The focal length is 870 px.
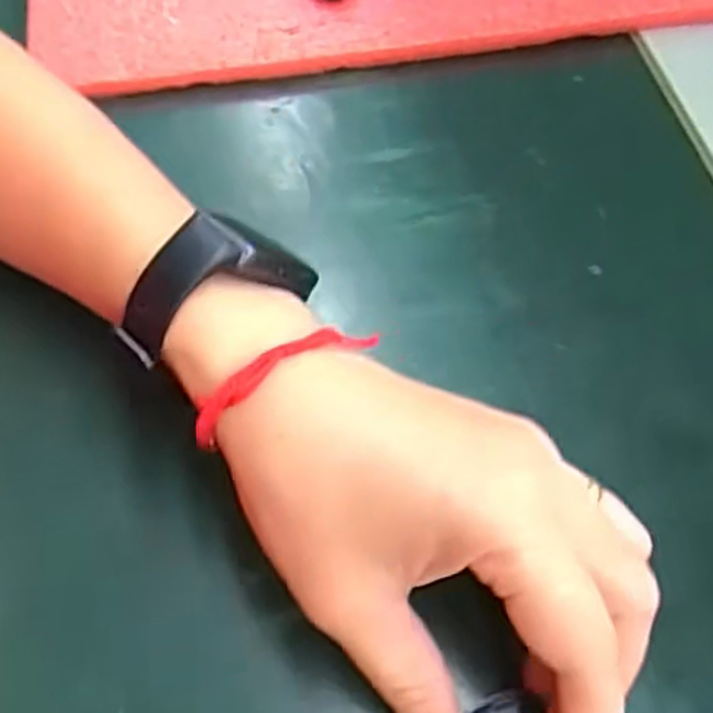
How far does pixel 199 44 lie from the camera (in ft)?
1.22

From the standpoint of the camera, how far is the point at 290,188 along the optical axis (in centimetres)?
34.4

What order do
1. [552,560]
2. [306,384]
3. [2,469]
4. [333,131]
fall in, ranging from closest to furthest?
[552,560] → [306,384] → [2,469] → [333,131]

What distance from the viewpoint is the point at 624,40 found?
15.09 inches

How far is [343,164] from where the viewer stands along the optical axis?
350mm

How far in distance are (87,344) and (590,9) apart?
0.26 meters

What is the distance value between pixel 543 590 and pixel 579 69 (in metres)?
0.25

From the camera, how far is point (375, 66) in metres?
0.37

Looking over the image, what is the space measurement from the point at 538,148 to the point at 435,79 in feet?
0.18

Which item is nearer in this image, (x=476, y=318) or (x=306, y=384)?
(x=306, y=384)

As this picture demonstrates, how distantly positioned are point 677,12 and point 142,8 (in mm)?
237

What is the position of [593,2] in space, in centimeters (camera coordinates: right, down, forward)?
(10.4, -15.6, 38.1)

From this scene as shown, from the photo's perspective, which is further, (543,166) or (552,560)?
(543,166)

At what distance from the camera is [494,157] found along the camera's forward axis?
0.35 meters

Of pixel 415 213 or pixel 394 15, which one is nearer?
pixel 415 213

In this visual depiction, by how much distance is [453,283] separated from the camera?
321 millimetres

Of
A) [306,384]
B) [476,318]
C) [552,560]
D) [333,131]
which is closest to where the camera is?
[552,560]

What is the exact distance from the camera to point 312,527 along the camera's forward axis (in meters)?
0.21

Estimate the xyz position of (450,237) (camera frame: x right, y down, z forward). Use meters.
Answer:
(0.036, -0.045, 0.331)

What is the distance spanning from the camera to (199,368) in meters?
0.23

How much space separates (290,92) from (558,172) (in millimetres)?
117

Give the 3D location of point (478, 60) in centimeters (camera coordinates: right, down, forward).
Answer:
(5.2, -12.7, 37.1)

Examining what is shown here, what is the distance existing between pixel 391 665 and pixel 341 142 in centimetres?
21.3
